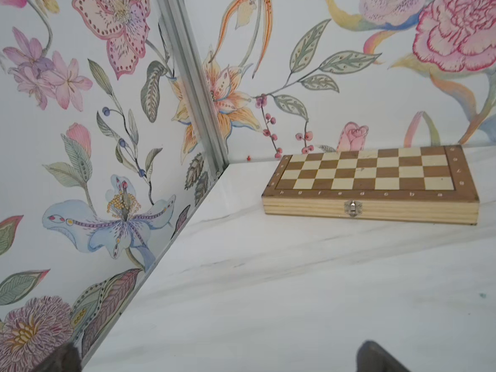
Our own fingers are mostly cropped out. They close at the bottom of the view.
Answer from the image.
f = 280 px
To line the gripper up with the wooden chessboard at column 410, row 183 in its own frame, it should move 0.224 metres to the right and 0.047 metres down.
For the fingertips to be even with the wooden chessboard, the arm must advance 0.242 metres.
